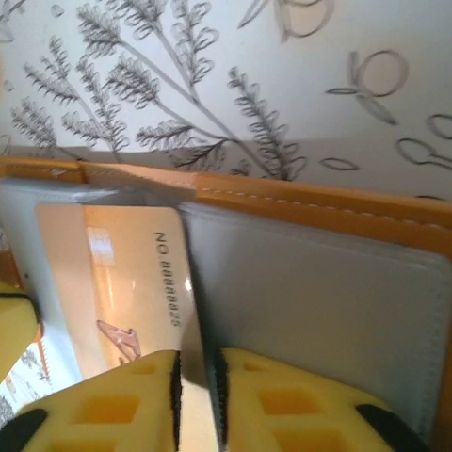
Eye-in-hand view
Prompt: Would the glossy beige card remain out ahead of the end effector after it moves 1 in forward?
a) Yes
b) No
Response: b

Prompt: Which direction, up or down in its own view, must the hand go to point right at the glossy beige card?
a) down
b) up
Response: b

Prompt: I need to line up with the glossy beige card. How far sideways?
a) left: 0.8 in
b) right: 0.8 in
Response: a

